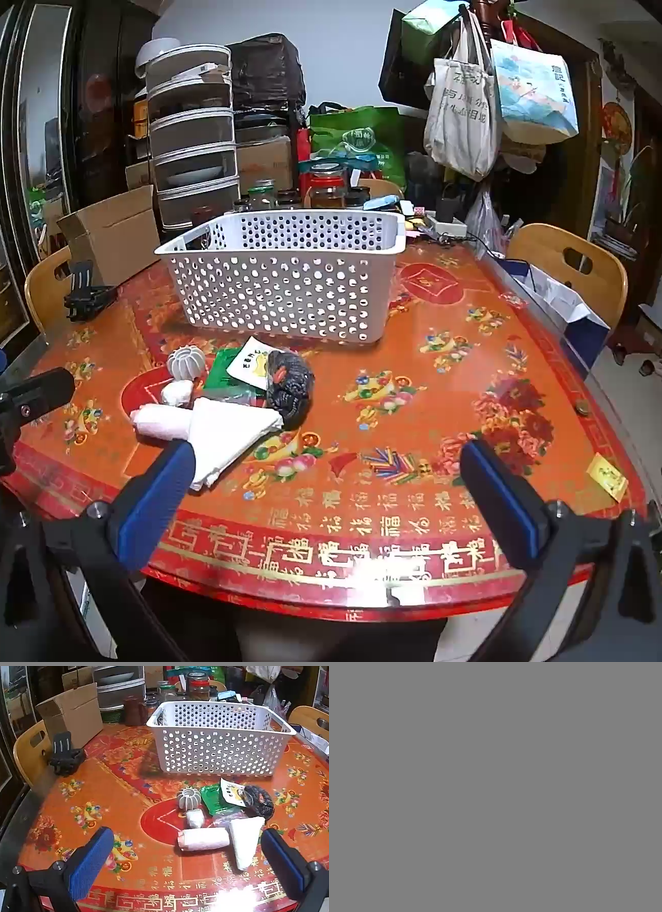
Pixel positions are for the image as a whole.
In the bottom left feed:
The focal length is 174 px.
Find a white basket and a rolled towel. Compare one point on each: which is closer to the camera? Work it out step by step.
White basket: at (220, 741), depth ≈ 31.5 cm
Rolled towel: at (203, 839), depth ≈ 23.4 cm
Compare the depths: 23.4 < 31.5
Answer: rolled towel
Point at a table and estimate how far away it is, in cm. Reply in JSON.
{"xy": [319, 797], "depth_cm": 32.5}
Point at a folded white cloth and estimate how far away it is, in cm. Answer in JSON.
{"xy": [244, 842], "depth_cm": 22.5}
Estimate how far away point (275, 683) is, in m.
0.90
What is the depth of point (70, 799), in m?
0.33
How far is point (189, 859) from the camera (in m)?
0.24
